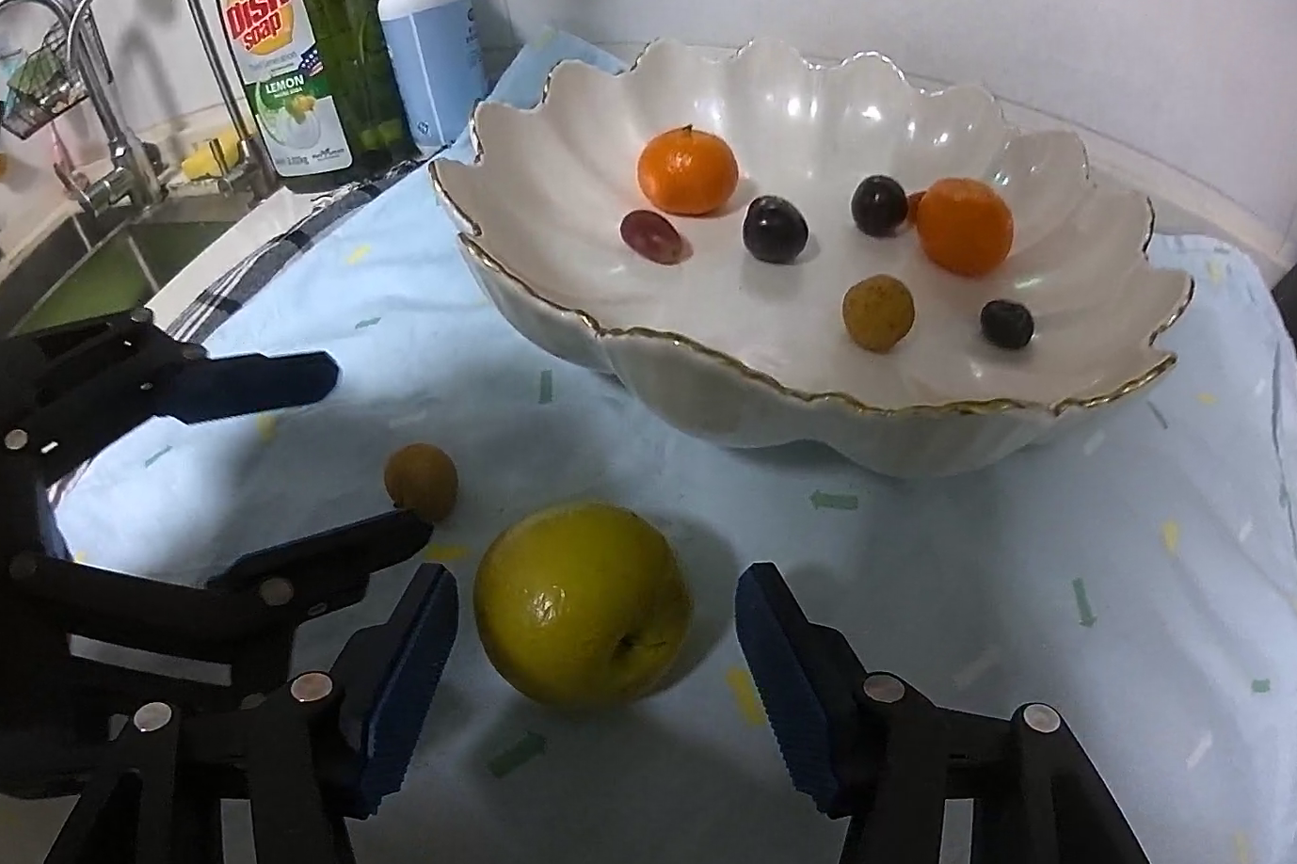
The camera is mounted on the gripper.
1. narrower than 30mm, the large yellow fruit at pixel (x=582, y=605)? True or false?
False.
2. Depth check: which is nearer the camera, the large yellow fruit at pixel (x=582, y=605) or the blue pump bottle at pixel (x=429, y=22)?
The large yellow fruit.
3. how far away is the white scalloped bowl at pixel (x=919, y=426) from the large yellow fruit at pixel (x=582, y=605)
A rough figure will do.
73mm.
4. Where along the depth axis is the white scalloped bowl, counting from the camera? A rough figure will do.
99mm.
5. whats closer to the camera the small brown fruit at pixel (x=422, y=480) or the green dish soap bottle at pixel (x=307, y=31)
The small brown fruit.
